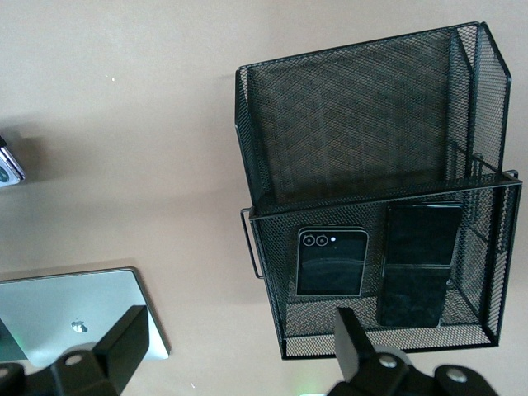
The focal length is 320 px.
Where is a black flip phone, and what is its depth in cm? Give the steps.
Position in the image: (422, 228)
Edges: (384, 259), (450, 267)
Apparent size = √((450 - 384)² + (267 - 259)²) = 66 px
Actual size ≈ 6.9 cm
Depth = focal length · actual size / apparent size = 320 · 6.9 / 66 = 33.5 cm
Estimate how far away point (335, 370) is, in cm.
60.2
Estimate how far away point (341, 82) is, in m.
0.394
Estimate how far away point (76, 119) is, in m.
0.445
